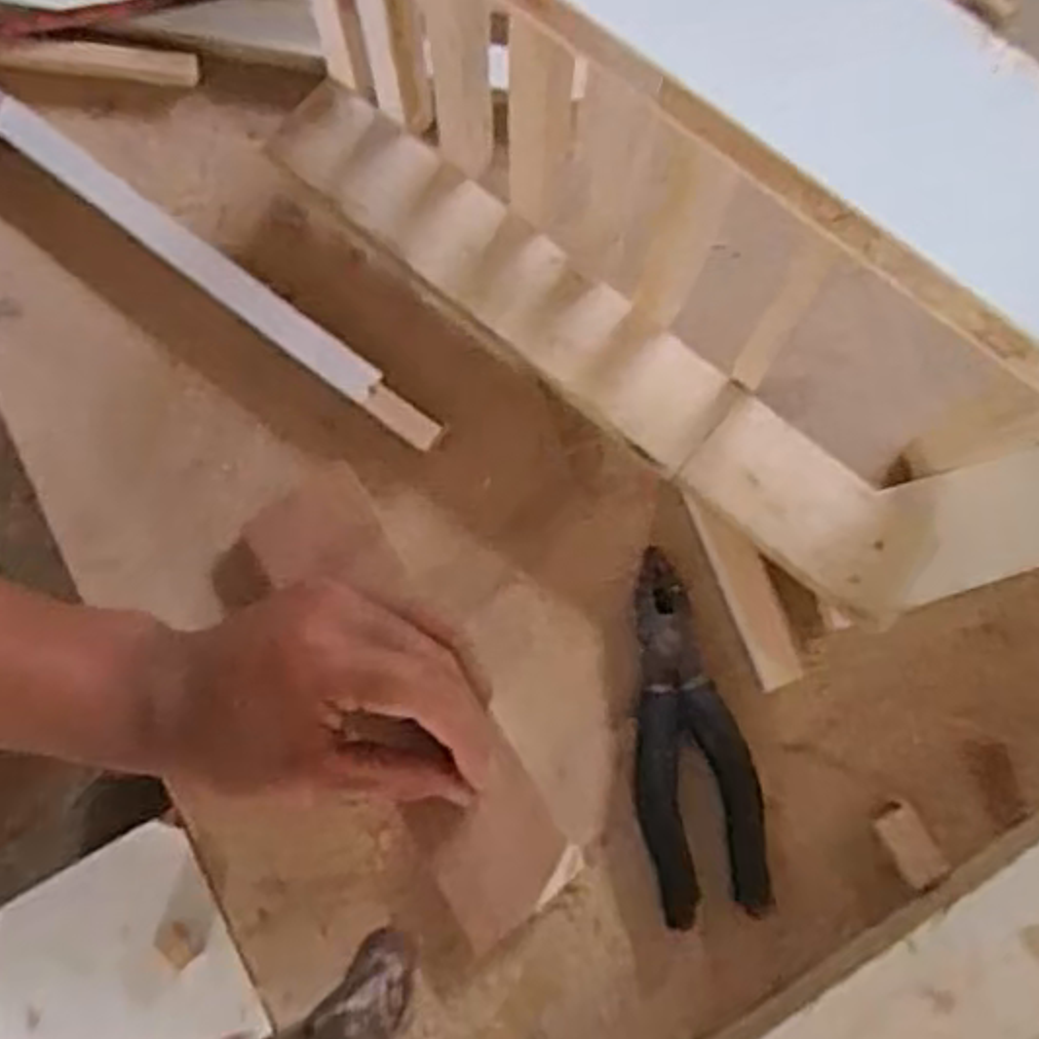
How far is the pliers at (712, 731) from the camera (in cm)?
48.9
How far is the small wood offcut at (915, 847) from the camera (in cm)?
47.9
